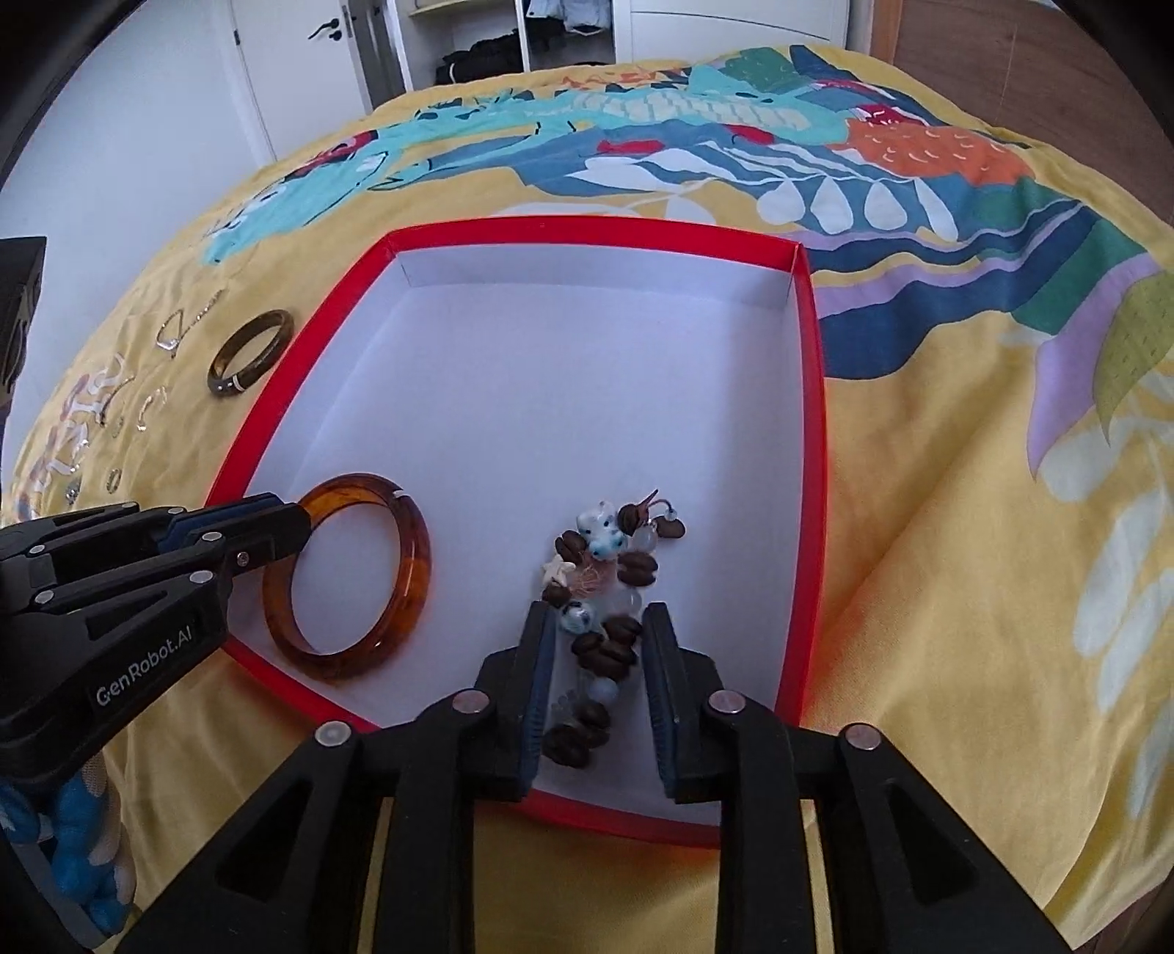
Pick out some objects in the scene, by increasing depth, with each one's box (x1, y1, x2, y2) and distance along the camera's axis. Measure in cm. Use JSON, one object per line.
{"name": "beaded bracelet", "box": [542, 491, 685, 768], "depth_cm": 13.2}
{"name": "red white box", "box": [208, 216, 826, 844], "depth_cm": 18.1}
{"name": "dark brown bangle", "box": [207, 310, 294, 397], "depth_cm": 20.4}

